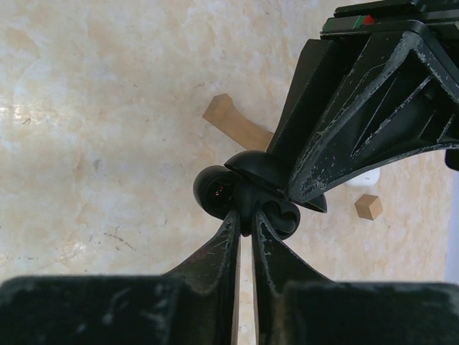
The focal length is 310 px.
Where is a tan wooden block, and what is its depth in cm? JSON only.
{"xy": [252, 136], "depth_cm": 32.3}
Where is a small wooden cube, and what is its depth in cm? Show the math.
Position in the image: (368, 205)
Endpoints: (359, 216), (378, 197)
Size in the image = √((378 - 359)² + (216 - 197)²) = 27 px
Actual size ≈ 3.8 cm
Distance = focal length · actual size / size in the image = 310 · 3.8 / 27 = 43.6 cm
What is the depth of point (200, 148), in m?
0.30
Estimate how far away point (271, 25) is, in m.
0.34
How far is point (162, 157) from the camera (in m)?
0.28
